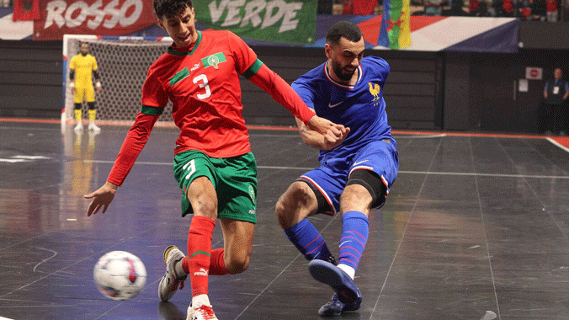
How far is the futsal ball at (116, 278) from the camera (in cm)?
468.0
